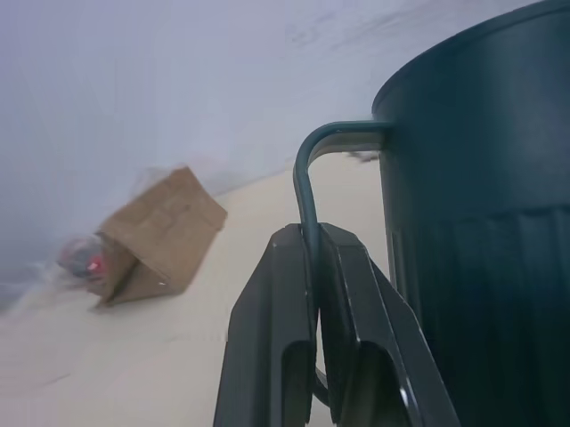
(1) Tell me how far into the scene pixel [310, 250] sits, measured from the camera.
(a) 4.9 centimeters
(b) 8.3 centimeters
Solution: b
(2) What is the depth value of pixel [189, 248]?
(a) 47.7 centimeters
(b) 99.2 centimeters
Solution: a
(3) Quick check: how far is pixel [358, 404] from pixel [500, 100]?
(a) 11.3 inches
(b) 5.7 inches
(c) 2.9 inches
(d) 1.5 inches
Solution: c
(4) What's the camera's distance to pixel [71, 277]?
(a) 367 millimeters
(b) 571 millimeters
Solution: b
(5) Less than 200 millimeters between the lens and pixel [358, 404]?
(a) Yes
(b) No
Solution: a
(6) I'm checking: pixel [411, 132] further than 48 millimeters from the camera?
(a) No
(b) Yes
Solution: b
